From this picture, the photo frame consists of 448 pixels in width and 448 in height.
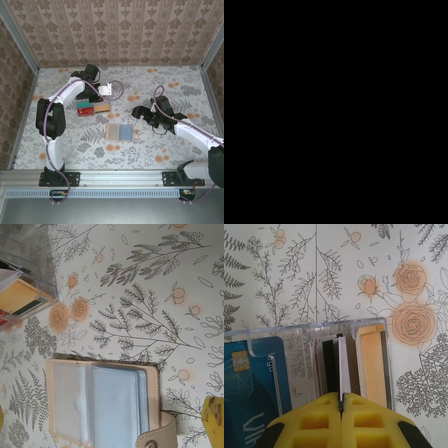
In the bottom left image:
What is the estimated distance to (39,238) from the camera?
0.286 metres

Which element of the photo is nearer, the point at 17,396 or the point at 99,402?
the point at 99,402

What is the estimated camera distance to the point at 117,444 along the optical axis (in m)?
0.208

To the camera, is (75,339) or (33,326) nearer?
(75,339)

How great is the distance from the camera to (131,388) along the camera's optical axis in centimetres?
19.6

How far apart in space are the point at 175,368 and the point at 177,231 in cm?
11.7

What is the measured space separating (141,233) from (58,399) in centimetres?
21.3

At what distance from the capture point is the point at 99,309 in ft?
0.746

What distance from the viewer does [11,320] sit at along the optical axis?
0.329m

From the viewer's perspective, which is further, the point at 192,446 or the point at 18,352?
the point at 18,352

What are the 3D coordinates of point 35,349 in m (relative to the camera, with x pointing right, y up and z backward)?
(-0.119, -0.022, -0.308)

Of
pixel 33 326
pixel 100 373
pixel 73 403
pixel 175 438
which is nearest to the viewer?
pixel 175 438

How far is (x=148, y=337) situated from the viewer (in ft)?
0.635

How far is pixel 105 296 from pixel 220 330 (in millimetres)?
117

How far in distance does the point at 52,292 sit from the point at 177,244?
6.53 inches

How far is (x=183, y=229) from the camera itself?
0.554 ft

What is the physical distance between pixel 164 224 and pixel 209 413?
15.8 centimetres

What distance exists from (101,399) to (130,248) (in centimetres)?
15.8

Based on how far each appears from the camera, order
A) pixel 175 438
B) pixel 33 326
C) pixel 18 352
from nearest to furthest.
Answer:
pixel 175 438 < pixel 33 326 < pixel 18 352

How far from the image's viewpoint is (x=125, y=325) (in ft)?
0.681

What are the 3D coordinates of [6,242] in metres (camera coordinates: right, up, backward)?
(-0.124, 0.111, -0.229)

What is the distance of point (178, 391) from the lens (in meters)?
0.180

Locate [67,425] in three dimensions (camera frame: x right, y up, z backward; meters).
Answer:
(-0.056, -0.113, -0.255)
